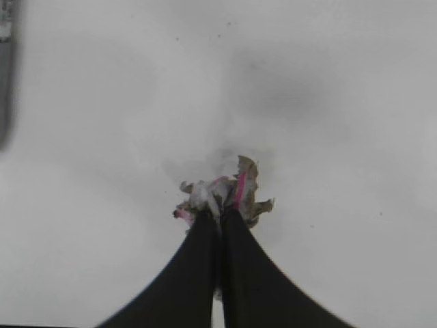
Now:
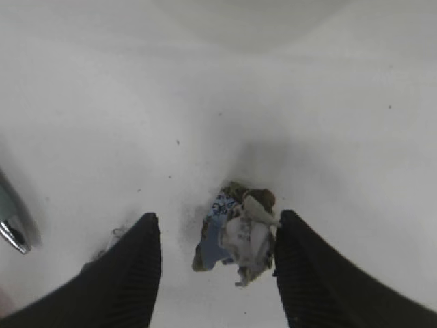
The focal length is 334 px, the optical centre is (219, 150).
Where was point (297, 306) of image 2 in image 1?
on the gripper
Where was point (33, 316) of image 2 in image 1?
on the gripper
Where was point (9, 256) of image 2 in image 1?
out of view
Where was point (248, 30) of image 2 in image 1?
out of view
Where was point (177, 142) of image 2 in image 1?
out of view
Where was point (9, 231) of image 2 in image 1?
out of view
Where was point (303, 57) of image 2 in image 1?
out of view
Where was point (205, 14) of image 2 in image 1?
out of view
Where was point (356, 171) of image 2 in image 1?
out of view
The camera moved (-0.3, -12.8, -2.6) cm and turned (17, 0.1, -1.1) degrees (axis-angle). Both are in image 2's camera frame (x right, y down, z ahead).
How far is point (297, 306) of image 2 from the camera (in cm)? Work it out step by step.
In image 1: it moves with the camera, so can't triangulate
Estimated depth ≈ 9.6 cm
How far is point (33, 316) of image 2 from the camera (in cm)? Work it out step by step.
In image 1: it moves with the camera, so can't triangulate
Estimated depth ≈ 6.2 cm
